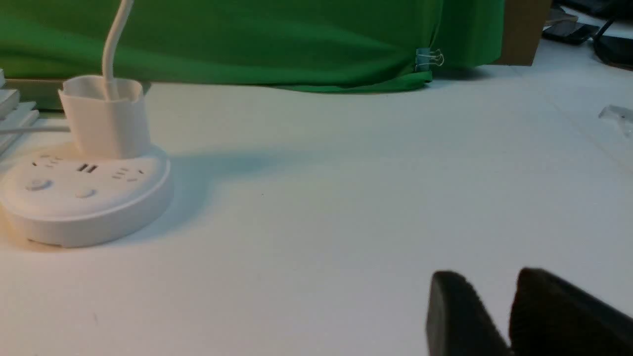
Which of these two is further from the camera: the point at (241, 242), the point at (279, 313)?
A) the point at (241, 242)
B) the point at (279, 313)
A) the point at (241, 242)

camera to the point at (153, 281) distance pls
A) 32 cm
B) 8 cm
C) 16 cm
A) 32 cm

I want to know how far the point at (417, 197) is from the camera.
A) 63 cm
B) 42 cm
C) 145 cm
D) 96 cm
B) 42 cm

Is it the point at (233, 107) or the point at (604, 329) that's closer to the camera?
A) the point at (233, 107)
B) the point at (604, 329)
B) the point at (604, 329)

